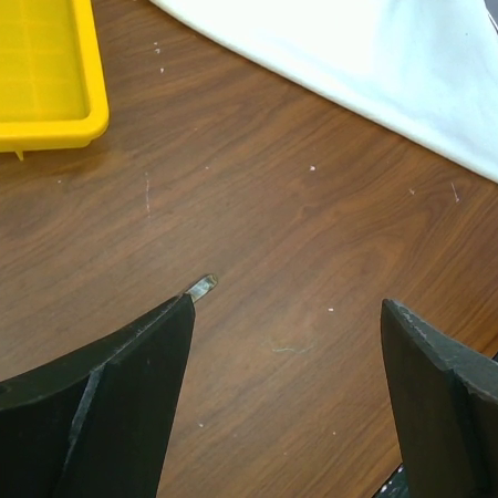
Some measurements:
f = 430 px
<question>Depth to the yellow tray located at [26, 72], please. Answer in centimetres. Reply in plain English.</question>
<answer>The camera is separated from the yellow tray by 34.2 centimetres.</answer>
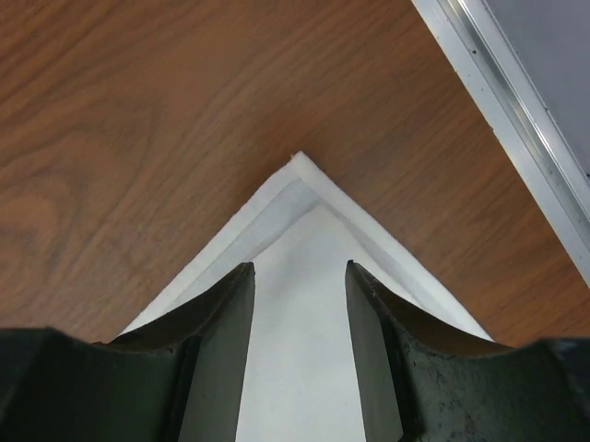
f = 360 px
<question>Depth to the white napkin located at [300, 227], please. Answer in centimetres. Reply in plain English.</question>
<answer>The camera is separated from the white napkin by 19.4 centimetres.</answer>
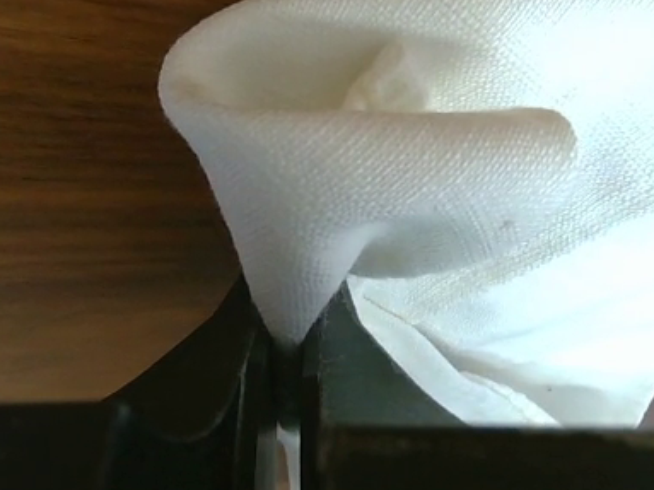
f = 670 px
<question>Depth to the thin creased white cloth napkin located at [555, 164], please. Answer in centimetres. Reply in plain English.</question>
<answer>The camera is separated from the thin creased white cloth napkin by 9.7 centimetres.</answer>
